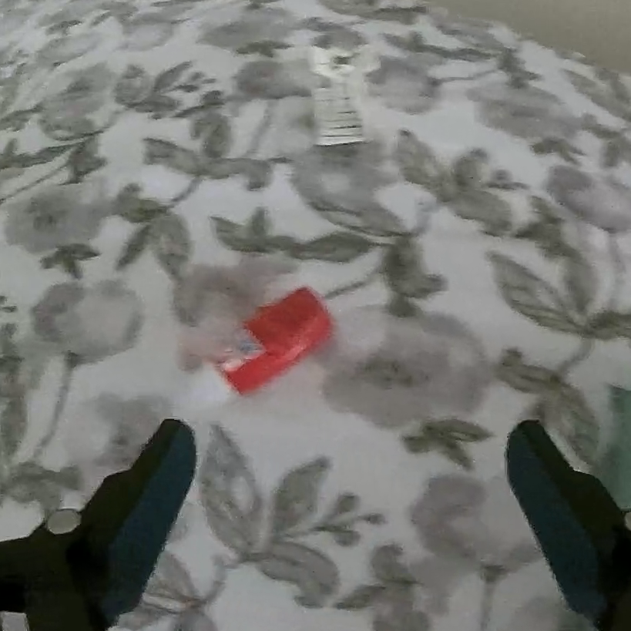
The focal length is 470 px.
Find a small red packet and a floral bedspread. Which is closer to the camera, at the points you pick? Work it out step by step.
Small red packet: pixel (277, 343), depth: about 19.1 cm
Floral bedspread: pixel (42, 235), depth: about 23.0 cm
Comparison: 19.1 < 23.0
Closer: small red packet
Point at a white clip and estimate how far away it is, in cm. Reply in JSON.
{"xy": [339, 104], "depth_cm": 25.0}
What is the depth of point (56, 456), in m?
0.183
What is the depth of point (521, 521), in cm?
17.9
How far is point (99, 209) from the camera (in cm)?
23.7
